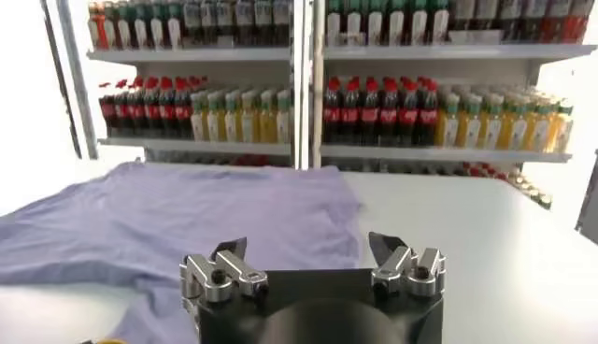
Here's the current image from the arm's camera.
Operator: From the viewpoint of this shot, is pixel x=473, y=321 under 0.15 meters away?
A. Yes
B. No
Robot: B
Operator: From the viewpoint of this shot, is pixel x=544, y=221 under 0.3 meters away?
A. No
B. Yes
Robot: A
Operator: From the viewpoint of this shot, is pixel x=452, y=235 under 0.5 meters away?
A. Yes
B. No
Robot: A
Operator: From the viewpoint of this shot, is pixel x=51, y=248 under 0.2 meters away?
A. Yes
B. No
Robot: B
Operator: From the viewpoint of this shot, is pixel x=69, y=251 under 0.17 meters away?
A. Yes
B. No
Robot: B
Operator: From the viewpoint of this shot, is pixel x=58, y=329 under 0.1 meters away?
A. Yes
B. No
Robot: B
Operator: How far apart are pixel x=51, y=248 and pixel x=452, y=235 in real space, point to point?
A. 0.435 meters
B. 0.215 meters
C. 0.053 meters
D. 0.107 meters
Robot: A
